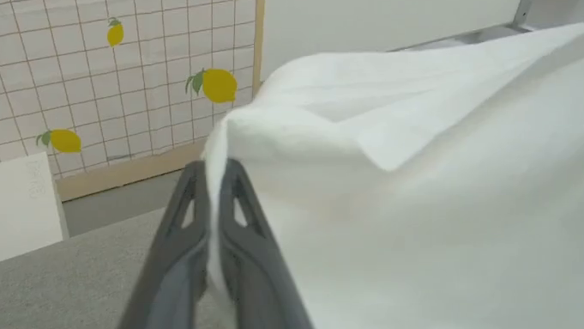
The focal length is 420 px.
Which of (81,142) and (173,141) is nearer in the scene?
(81,142)

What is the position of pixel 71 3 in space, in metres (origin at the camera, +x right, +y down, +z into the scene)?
(-0.356, -0.266, 0.621)

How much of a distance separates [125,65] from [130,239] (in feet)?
1.619

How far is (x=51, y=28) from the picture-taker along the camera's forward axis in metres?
0.625

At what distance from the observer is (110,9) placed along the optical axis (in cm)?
66.5

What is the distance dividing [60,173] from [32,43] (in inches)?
11.17

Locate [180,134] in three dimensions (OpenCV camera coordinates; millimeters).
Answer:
(-244, -66, 903)

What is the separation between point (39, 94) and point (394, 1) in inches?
40.03

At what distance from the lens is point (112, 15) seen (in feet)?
2.204

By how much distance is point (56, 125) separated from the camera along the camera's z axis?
727mm

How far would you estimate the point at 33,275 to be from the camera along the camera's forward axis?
0.307 metres

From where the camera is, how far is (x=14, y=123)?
26.61 inches

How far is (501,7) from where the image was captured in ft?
5.229

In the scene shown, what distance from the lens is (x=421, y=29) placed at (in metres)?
1.428

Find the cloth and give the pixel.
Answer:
[465,193]

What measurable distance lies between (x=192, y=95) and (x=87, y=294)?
62.0 centimetres

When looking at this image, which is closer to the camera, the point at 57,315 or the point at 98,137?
the point at 57,315

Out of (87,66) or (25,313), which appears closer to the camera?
(25,313)
